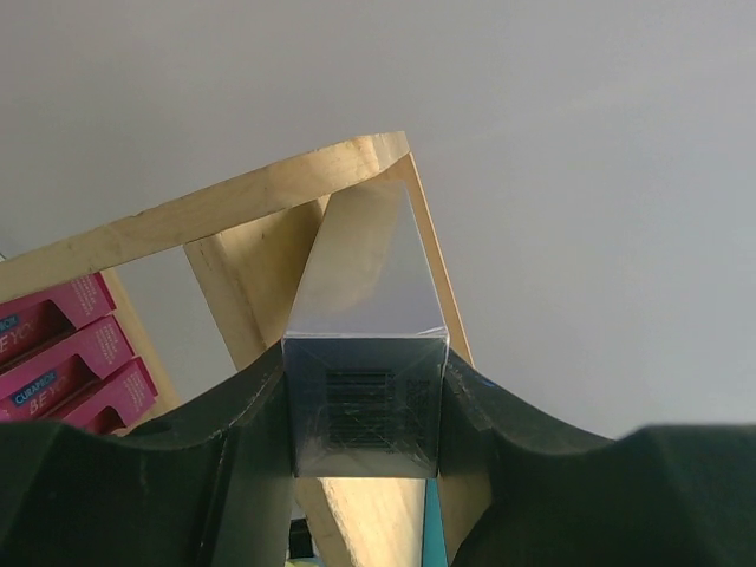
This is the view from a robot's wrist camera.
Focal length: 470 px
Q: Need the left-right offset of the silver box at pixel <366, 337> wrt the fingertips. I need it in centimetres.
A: From here, 0.1 centimeters right.
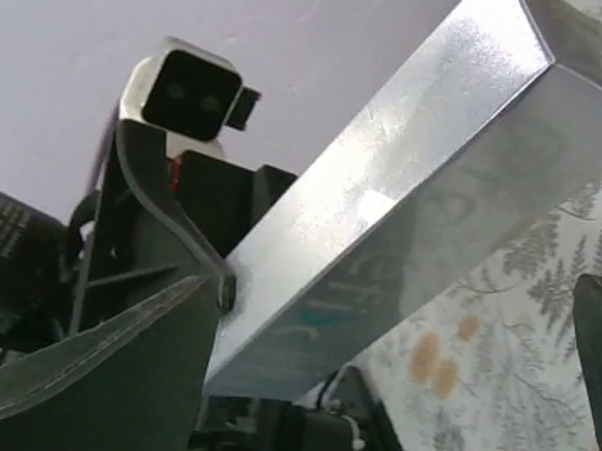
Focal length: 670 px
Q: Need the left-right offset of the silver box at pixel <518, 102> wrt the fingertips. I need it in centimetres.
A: From here, 2.6 centimeters right.
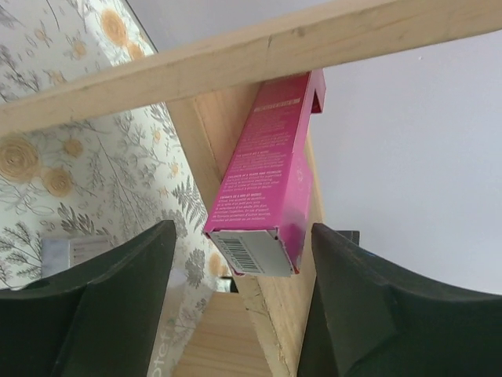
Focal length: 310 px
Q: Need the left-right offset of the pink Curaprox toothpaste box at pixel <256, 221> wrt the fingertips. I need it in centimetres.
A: From here, 0.6 centimeters right.
